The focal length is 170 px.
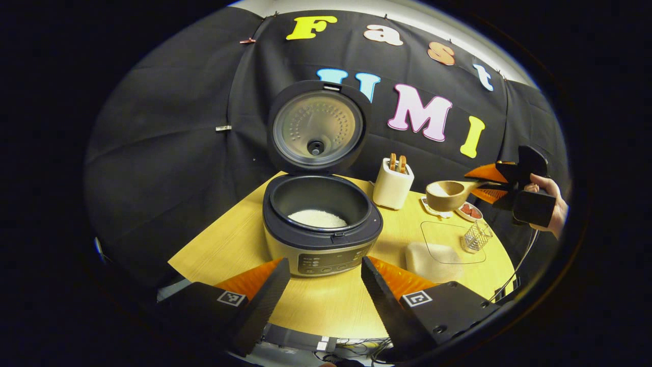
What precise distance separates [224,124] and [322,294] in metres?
0.991

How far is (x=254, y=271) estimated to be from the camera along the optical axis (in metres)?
0.106

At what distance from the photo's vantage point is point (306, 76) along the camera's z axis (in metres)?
0.678

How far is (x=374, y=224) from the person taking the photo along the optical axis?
284 millimetres

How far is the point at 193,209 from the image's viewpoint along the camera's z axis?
0.664m

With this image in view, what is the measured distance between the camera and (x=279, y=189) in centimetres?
34.6

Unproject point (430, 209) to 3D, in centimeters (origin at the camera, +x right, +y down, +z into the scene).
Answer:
(45.0, 10.9, 59.9)

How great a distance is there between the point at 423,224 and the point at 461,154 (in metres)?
0.603

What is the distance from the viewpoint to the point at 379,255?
377 mm

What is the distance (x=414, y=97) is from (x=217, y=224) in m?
1.053

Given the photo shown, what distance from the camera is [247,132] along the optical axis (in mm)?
808

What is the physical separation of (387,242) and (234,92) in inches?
43.30

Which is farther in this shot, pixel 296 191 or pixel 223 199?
pixel 223 199

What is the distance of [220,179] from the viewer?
2.728 ft

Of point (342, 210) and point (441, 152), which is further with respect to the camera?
point (441, 152)

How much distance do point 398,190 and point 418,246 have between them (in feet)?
0.836

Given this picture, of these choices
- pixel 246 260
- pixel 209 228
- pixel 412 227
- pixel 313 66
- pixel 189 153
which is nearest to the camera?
pixel 246 260

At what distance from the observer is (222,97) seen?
627 mm

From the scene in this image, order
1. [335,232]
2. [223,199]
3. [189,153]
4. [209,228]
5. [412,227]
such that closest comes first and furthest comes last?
1. [335,232]
2. [209,228]
3. [412,227]
4. [189,153]
5. [223,199]

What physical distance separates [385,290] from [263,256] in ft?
1.111

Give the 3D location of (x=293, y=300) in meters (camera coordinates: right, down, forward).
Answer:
(-0.065, 0.252, 0.239)

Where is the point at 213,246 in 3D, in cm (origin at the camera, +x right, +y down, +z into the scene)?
(-29.3, 17.5, 32.1)

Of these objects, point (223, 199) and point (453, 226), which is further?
point (223, 199)
